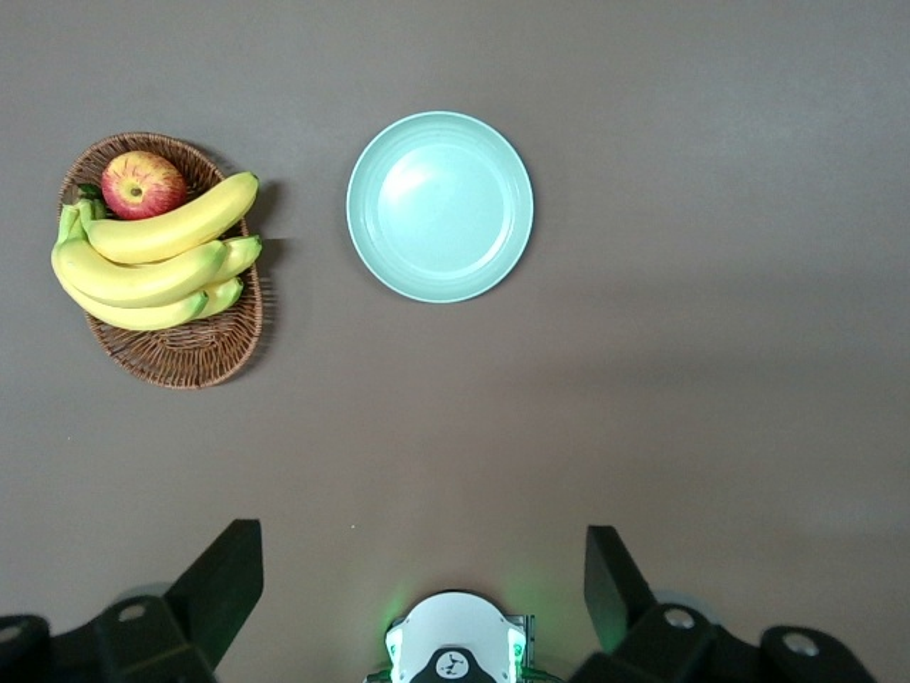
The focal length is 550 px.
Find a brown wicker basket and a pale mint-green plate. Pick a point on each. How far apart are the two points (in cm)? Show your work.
Brown wicker basket: at (172, 363), depth ≈ 64.4 cm
Pale mint-green plate: at (442, 207), depth ≈ 60.5 cm
Gap across the image ≈ 36.3 cm
Depth gap = 64.4 - 60.5 = 3.9 cm
Distance = sqrt(gap across the image^2 + depth gap^2) = sqrt(36.3^2 + 3.9^2) = 36.5 cm
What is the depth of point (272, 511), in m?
0.711
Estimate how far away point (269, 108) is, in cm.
58.6
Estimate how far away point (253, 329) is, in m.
0.617
